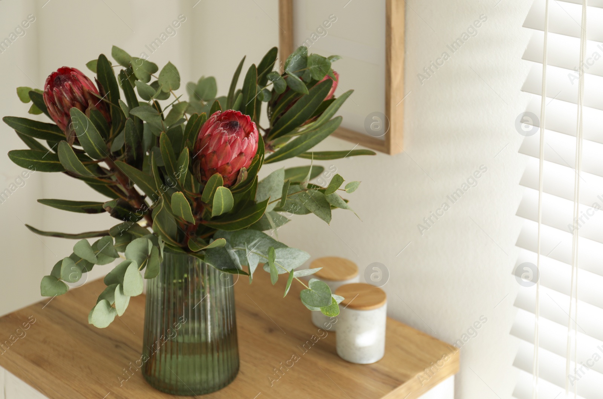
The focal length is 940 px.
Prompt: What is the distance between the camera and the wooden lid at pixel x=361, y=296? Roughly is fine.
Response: Around 1.5 meters

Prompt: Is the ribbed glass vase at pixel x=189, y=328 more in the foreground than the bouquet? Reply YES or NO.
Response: NO

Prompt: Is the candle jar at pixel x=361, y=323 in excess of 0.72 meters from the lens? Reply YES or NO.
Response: YES

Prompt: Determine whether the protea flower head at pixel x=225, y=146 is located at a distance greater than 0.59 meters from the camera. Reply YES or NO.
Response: YES

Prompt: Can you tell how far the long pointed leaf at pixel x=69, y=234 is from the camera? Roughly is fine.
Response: Around 1.4 meters

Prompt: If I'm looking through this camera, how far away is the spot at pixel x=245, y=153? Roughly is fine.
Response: Around 1.2 meters

